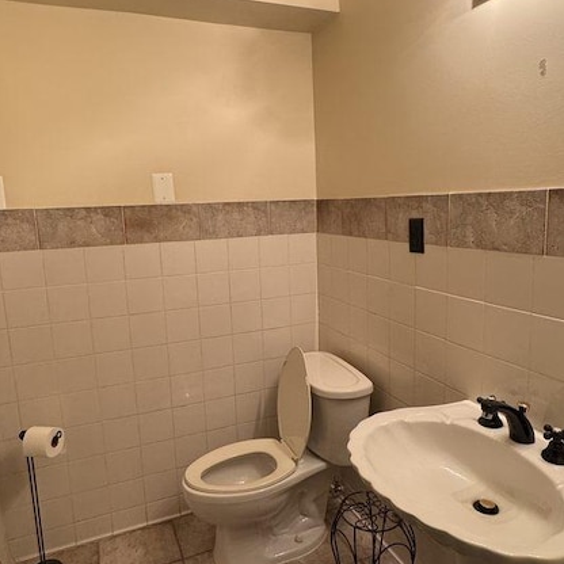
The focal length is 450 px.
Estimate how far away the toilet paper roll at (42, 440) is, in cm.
166.7
